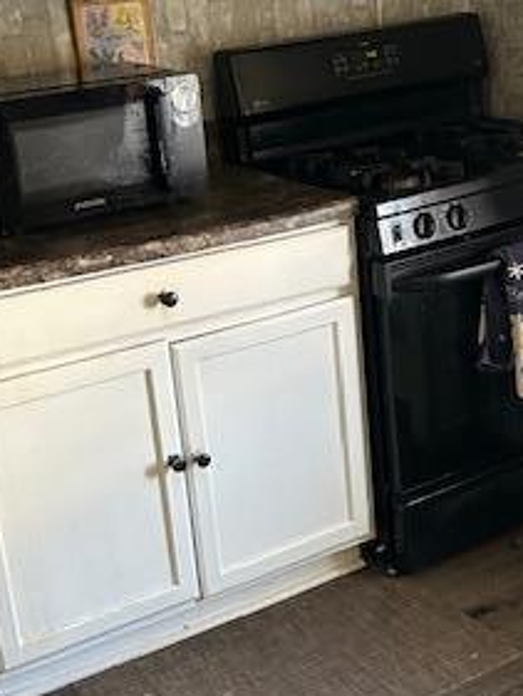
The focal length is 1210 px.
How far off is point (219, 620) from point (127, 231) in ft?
3.00

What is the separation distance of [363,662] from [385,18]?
171 cm

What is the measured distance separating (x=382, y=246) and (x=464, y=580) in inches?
32.5

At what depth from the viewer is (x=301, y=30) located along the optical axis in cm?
314

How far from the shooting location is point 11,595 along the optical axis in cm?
239

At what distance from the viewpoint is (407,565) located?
2823mm

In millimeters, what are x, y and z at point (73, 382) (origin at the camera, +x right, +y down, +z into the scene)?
(-360, 67, 2357)

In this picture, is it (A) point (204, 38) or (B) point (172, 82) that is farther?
(A) point (204, 38)

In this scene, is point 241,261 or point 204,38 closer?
point 241,261

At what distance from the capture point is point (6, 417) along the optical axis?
2310 mm

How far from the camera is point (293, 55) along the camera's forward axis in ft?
9.92

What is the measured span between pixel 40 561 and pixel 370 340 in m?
0.84

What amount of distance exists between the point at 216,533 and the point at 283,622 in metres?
0.28

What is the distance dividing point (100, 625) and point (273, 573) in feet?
1.39

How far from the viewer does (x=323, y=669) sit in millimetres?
2534

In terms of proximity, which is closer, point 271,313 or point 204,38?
point 271,313

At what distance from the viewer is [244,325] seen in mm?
2522

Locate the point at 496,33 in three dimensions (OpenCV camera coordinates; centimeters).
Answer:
(65, -86, 329)

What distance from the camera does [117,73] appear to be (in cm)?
270

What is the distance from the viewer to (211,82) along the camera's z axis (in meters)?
3.01

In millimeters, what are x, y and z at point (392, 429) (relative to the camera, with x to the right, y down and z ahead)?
(295, 184, 2702)
